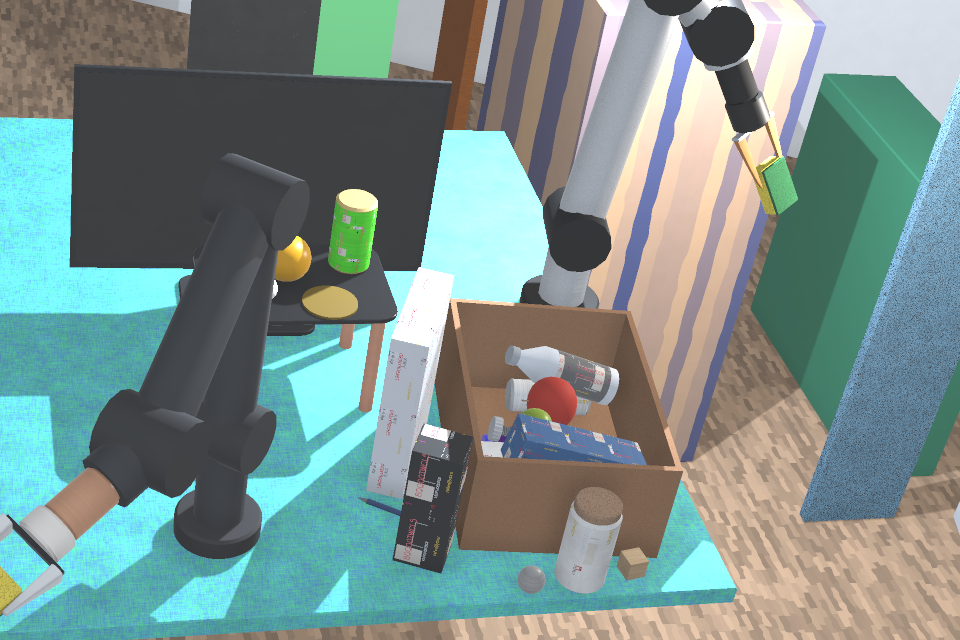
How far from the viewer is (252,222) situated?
1.952 meters

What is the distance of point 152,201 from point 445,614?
839 mm

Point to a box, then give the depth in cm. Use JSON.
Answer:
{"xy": [432, 497], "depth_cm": 222.1}

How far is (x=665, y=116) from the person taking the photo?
3482 mm

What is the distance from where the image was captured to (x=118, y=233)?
102.62 inches

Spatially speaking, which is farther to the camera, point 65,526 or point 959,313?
point 959,313

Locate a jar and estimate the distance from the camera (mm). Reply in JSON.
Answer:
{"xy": [589, 540], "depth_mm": 2243}

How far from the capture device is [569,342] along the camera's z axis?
2637mm

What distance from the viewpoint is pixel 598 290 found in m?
3.721

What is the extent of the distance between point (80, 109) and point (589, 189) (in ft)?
2.762

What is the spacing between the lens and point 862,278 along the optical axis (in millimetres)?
4155

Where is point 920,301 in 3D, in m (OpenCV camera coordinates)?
(1.000, -0.042, 3.652)

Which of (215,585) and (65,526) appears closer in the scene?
(65,526)

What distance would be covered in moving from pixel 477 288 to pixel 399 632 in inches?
36.66

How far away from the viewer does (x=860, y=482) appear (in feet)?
13.003

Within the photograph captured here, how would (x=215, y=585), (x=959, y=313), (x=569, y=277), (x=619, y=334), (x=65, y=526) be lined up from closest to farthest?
(x=65, y=526) → (x=215, y=585) → (x=619, y=334) → (x=569, y=277) → (x=959, y=313)

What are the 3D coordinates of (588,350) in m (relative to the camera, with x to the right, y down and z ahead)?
(0.179, 0.050, 2.651)

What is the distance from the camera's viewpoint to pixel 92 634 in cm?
211.2

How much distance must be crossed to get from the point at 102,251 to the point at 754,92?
1.108m
